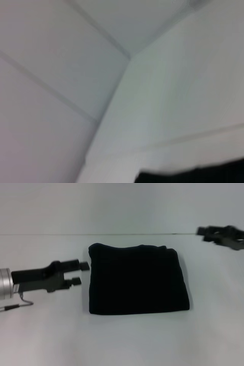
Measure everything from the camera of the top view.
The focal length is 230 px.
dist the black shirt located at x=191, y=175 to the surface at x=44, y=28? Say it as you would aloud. Eighty-nine centimetres
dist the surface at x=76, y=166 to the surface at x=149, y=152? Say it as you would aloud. Forty-nine centimetres
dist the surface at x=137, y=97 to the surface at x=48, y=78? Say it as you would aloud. Forty-one centimetres
